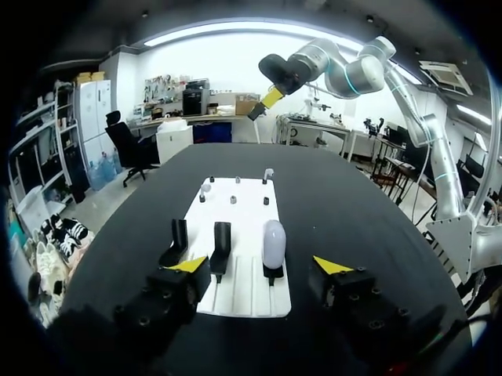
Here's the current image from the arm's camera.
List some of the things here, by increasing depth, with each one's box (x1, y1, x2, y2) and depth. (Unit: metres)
1. white capsule-shaped object: [262, 220, 286, 269], 0.159 m
2. white plastic board: [182, 178, 291, 318], 0.162 m
3. black office chair: [106, 111, 160, 187], 1.687 m
4. cardboard box: [235, 94, 260, 115], 2.092 m

